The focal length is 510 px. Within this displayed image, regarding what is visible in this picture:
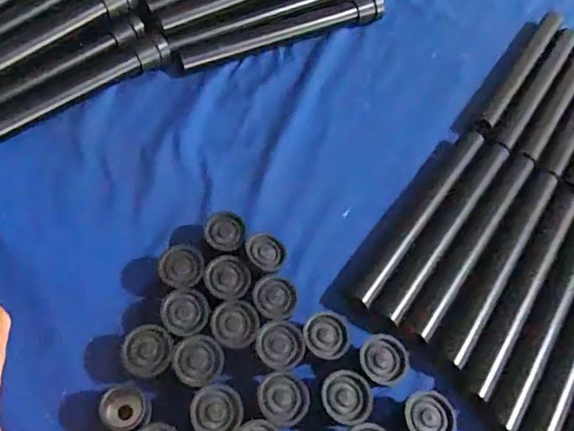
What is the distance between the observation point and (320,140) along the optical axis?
1.703 feet

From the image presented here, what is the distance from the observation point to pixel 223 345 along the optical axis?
375mm

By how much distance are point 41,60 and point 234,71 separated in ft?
0.621

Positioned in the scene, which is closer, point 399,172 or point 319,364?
point 319,364

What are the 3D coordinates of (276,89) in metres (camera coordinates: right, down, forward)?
(-0.013, -0.132, 0.532)

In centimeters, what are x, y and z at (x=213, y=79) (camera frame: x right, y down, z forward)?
(-7.8, -14.2, 52.2)

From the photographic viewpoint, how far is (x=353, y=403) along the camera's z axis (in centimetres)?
37.2

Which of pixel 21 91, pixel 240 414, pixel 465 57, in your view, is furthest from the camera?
pixel 465 57

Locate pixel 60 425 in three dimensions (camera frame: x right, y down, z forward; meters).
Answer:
(-0.160, 0.146, 0.356)

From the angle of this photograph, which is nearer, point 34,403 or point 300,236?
point 34,403

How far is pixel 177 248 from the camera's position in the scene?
1.320 feet

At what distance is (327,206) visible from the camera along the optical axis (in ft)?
1.568

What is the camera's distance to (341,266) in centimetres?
44.5

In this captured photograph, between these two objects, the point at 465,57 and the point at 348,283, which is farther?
the point at 465,57

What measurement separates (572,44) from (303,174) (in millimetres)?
366

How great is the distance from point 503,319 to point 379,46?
326mm

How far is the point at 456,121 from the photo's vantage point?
1.779ft

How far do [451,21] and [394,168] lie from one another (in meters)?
0.246

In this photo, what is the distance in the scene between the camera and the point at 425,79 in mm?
575

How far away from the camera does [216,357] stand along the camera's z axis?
37.1cm

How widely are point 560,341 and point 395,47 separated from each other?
13.72 inches

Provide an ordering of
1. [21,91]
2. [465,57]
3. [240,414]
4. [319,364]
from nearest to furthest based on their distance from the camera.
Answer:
[240,414], [319,364], [21,91], [465,57]

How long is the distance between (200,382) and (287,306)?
0.084 meters
